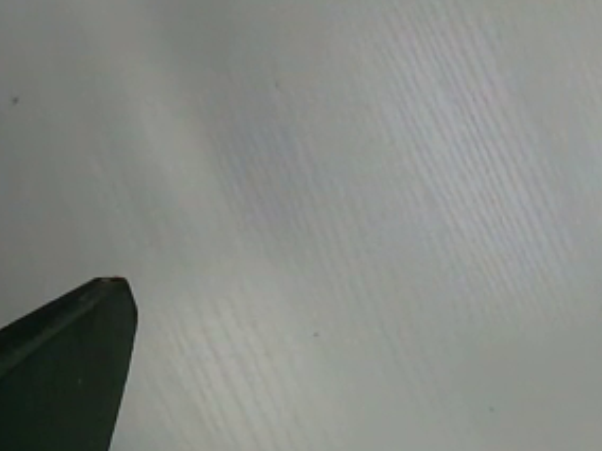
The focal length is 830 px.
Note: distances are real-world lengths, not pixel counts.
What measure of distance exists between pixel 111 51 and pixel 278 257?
0.090m

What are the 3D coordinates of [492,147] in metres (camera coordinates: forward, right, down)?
(0.313, 0.074, -0.030)

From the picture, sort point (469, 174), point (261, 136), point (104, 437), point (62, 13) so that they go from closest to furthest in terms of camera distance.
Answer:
point (104, 437)
point (62, 13)
point (261, 136)
point (469, 174)

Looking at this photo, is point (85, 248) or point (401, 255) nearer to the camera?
point (85, 248)

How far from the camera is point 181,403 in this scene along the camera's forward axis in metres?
0.295

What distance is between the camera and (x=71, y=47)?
27.3cm

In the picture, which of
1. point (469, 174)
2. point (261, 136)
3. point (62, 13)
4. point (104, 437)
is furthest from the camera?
point (469, 174)

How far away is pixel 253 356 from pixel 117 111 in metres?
0.098

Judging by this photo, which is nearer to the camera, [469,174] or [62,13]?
[62,13]

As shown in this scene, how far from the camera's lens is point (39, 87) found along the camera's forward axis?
272mm

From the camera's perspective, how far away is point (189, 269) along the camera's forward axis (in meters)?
0.290

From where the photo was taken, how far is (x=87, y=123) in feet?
0.908

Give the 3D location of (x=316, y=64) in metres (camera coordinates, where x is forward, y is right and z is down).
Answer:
(0.293, 0.006, -0.057)

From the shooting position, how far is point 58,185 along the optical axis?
27.7 cm

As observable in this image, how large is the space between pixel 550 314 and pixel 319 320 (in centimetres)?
9.6

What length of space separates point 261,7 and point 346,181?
0.224 ft

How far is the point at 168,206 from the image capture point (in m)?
0.286

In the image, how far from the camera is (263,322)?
0.981ft

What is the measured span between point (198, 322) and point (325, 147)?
76 millimetres

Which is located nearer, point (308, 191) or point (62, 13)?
point (62, 13)

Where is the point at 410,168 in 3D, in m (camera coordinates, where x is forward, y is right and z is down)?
(0.306, 0.041, -0.021)

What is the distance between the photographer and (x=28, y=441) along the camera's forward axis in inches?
4.35
